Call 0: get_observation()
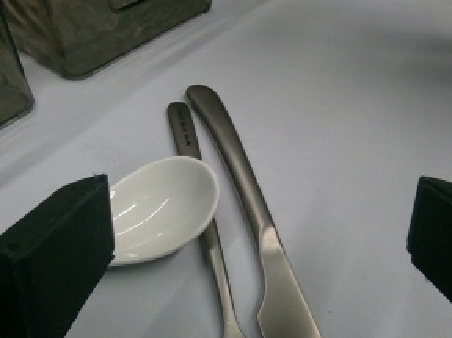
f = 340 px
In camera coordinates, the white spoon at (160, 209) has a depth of 5.5 inches.
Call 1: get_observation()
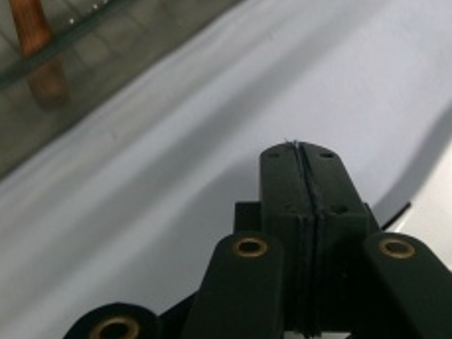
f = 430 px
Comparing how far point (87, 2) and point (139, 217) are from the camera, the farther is point (87, 2).
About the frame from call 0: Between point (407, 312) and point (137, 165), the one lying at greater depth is point (137, 165).
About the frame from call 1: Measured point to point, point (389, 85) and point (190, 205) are 2.7 inches apart.
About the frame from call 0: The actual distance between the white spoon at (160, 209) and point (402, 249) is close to 4.4 inches.
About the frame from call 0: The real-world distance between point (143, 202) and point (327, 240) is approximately 3.3 inches.
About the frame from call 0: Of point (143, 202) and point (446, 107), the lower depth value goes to point (143, 202).
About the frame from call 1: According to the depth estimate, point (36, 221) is 4.5 inches from the camera.
